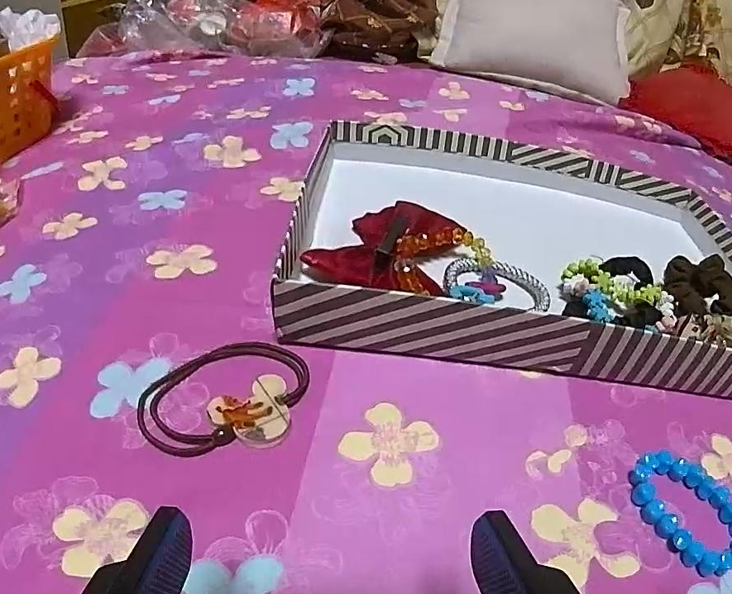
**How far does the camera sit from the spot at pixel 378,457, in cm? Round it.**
Close to 20 cm.

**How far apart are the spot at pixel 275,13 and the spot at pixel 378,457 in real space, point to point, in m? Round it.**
Best guess: 0.94 m.

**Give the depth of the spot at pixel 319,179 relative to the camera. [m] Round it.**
That's 0.35 m.

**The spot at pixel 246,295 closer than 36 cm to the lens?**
yes

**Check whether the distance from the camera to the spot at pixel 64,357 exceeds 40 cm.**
no

